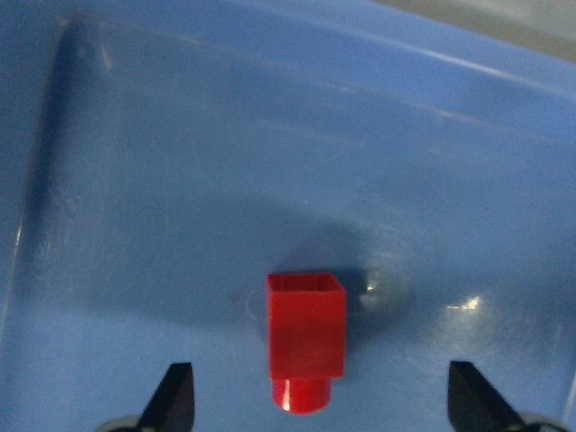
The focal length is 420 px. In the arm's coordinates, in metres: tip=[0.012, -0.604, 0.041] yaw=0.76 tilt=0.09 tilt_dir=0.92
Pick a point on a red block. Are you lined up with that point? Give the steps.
Red block: pixel (307, 303)
Where the gripper would land: (317, 351)
Offset right in the picture ≈ -0.004 m
Offset up in the picture ≈ 0.020 m
Picture right, in the arm's axes = (cos(yaw), sin(yaw)) = (cos(0.76), sin(0.76)) = (0.725, 0.689)
Picture up, in the arm's axes = (-sin(yaw), cos(yaw)) = (-0.689, 0.725)
Move = offset right * picture right + offset up * picture up = -0.004 * (0.725, 0.689) + 0.020 * (-0.689, 0.725) = (-0.017, 0.012) m
New position = tip + move = (0.012, -0.604) + (-0.017, 0.012) = (-0.005, -0.592) m
Distance to move = sqrt((-0.017)^2 + 0.012^2) = 0.021 m
Lined up (within 0.02 m)? 0.021 >= 0.02, so no
